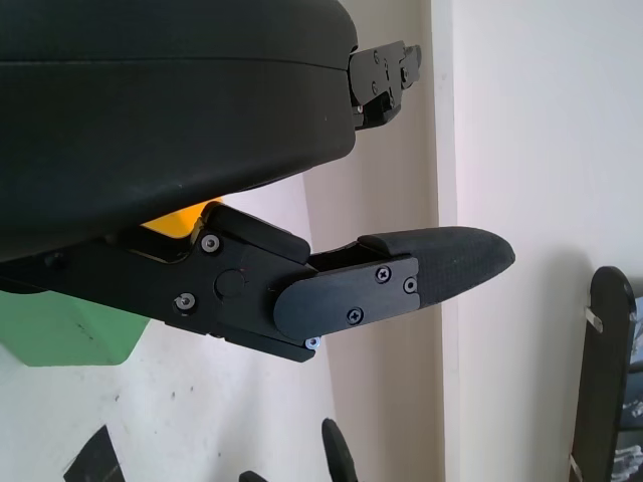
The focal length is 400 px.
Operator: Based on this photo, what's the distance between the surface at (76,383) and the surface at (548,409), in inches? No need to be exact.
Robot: 35
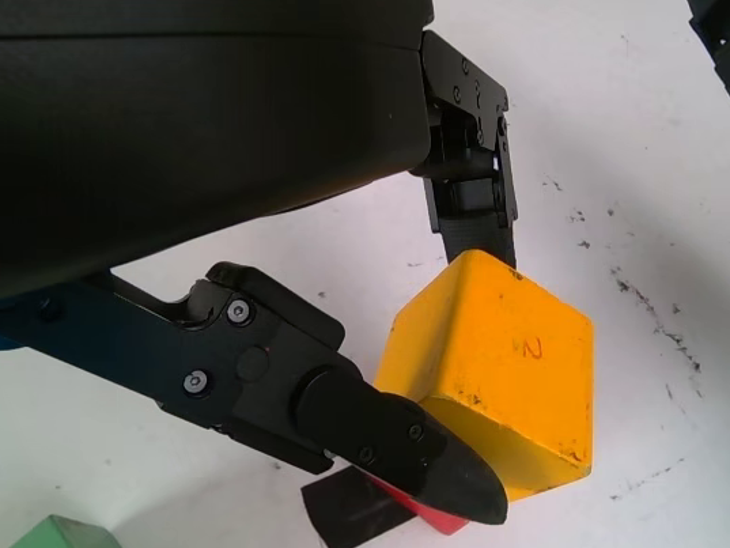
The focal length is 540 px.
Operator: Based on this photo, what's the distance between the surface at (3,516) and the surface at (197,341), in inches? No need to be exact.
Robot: 7
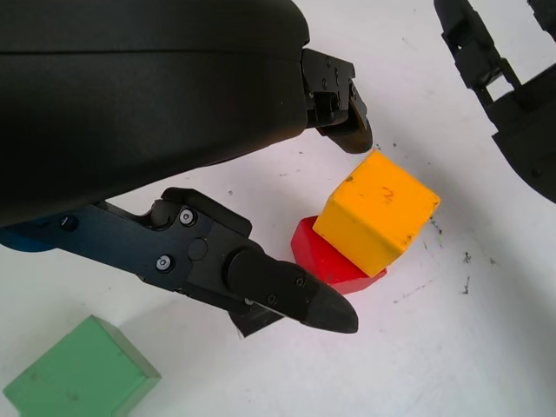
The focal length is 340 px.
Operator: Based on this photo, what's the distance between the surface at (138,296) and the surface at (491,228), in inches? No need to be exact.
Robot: 12
